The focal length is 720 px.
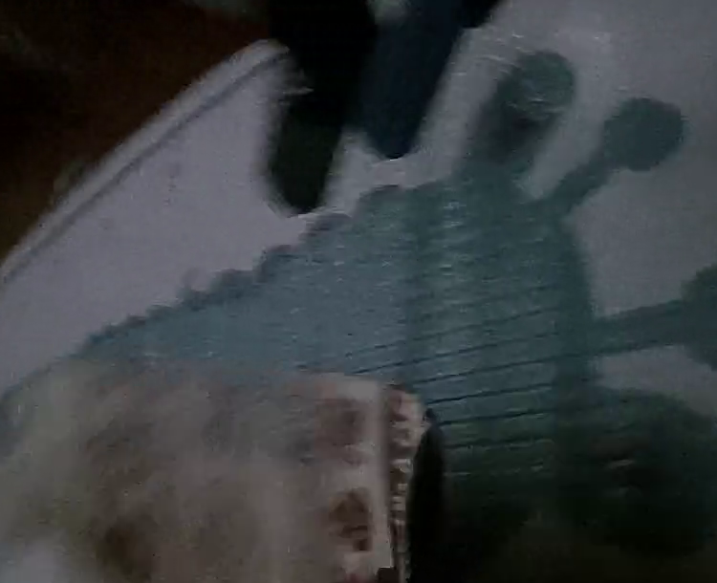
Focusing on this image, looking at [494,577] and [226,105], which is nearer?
[494,577]

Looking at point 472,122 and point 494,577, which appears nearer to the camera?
point 494,577

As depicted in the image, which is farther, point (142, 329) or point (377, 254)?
point (142, 329)

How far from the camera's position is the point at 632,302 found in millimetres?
192

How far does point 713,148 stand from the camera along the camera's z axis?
0.616 ft

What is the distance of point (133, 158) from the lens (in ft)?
1.716

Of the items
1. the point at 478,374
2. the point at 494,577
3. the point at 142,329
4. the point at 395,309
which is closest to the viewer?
the point at 494,577

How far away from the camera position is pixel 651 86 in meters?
0.211

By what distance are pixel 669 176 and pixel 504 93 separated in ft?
0.271

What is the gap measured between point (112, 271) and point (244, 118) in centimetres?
15.5

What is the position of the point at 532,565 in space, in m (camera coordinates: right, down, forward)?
(0.049, 0.076, 0.186)

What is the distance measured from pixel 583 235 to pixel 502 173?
4.5 cm

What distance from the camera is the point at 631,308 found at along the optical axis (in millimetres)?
192

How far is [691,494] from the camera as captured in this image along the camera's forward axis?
160 millimetres

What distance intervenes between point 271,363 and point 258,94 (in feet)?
0.577

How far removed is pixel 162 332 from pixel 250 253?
0.084m

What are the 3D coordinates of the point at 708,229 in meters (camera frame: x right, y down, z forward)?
(0.096, -0.020, 0.181)

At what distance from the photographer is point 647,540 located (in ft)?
0.538

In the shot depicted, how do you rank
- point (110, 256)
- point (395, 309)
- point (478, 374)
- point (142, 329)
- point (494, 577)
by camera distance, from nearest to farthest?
point (494, 577), point (478, 374), point (395, 309), point (142, 329), point (110, 256)

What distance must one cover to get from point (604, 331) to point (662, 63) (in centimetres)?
9.3

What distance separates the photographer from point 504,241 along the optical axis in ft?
0.770

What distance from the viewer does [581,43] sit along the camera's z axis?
239 mm

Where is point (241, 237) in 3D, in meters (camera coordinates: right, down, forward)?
(-0.059, -0.028, 0.359)
